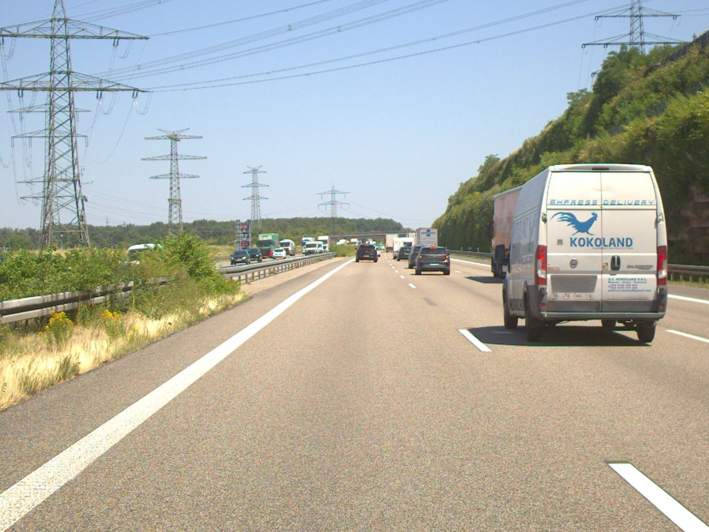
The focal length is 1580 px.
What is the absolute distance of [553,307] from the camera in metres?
23.3

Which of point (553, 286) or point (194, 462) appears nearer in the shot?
point (194, 462)

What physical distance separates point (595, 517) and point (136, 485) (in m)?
2.90

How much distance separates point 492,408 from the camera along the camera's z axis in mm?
14544

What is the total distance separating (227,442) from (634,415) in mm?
4016

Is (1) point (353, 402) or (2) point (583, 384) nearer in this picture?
(1) point (353, 402)

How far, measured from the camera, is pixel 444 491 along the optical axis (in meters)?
9.69

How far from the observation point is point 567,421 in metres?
13.5

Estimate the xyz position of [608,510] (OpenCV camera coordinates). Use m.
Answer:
(1.45, 1.39, 9.03)

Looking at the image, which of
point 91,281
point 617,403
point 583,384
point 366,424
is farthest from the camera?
point 91,281

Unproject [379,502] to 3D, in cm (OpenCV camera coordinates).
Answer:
(15, 137, 918)

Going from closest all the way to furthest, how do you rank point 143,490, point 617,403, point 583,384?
point 143,490 → point 617,403 → point 583,384

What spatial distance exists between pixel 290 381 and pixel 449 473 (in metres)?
6.95

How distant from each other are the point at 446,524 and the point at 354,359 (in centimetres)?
1230

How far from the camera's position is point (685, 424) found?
1348 centimetres

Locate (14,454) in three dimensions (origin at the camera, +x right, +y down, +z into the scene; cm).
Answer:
(-240, 132, 1116)

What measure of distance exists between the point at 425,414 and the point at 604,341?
11.3 meters

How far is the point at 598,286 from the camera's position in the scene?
73.7 ft

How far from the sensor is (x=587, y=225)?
883 inches

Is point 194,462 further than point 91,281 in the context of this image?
No

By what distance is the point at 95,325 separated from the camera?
24601mm

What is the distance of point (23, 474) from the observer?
10181 mm

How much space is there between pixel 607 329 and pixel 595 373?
17.2 feet
